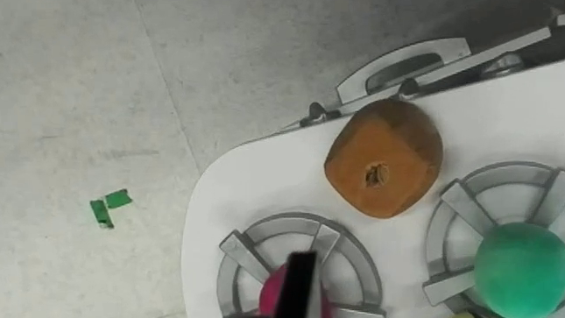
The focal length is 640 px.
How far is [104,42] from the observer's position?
1.024 meters

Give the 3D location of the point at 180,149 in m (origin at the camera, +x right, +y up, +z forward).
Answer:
(-0.153, 0.013, 1.023)

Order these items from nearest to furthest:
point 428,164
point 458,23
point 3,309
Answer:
point 428,164
point 458,23
point 3,309

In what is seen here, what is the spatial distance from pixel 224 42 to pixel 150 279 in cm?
40.4

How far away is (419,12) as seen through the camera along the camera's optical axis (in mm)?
882

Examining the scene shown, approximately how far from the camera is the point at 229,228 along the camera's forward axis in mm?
525

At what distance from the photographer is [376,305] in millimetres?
488

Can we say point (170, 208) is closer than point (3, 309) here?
Yes

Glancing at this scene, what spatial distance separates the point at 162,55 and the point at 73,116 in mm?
180

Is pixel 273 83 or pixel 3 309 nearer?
pixel 273 83

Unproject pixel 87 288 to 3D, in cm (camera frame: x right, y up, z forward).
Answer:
(-31.9, -21.7, 111.7)

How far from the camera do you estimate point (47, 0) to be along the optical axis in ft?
3.397

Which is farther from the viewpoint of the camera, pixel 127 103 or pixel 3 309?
pixel 3 309

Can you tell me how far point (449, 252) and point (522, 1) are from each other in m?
0.510

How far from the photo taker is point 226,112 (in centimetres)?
99.2

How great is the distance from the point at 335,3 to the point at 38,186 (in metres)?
0.562

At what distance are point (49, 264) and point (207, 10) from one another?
502mm

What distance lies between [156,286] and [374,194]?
728 millimetres

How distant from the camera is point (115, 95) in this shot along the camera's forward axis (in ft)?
3.401

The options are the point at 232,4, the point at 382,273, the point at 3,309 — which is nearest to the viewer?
the point at 382,273

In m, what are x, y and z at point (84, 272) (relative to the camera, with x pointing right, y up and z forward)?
(-0.321, -0.190, 1.113)

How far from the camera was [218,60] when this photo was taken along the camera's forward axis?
3.214 feet

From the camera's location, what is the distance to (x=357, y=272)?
0.484 metres
